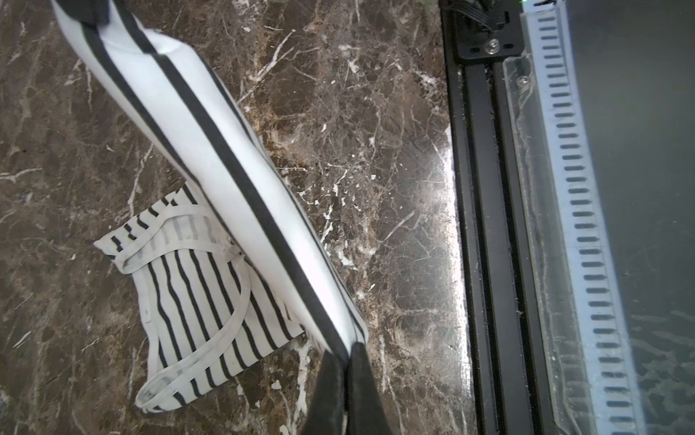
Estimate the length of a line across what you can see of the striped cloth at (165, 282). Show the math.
True size ~ 21.1 cm
Edge pixels: (127, 222), (227, 379)
Size in pixels = sqrt((227 - 127)**2 + (379 - 222)**2) = 186 px
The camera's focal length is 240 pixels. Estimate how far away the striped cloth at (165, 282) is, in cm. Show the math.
Distance from the camera = focal length * true size / size in pixels = 240 * 21.1 / 186 = 27.2 cm
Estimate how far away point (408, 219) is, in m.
0.26
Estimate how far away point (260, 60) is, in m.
0.32
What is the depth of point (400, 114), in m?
0.28
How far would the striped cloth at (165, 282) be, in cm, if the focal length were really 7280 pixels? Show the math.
Distance from the camera = focal length * true size / size in pixels = 7280 * 21.1 / 186 = 825.8 cm
